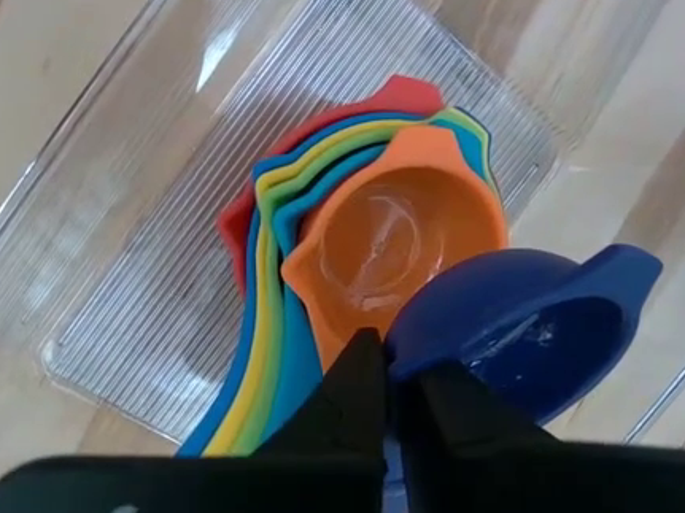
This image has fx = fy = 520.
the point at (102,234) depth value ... 7.5 in.
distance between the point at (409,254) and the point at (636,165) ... 6.0 in.
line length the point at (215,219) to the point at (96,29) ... 3.1 in.
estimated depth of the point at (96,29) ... 7.0 in.
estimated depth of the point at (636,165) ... 9.7 in.
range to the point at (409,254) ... 6.2 in.
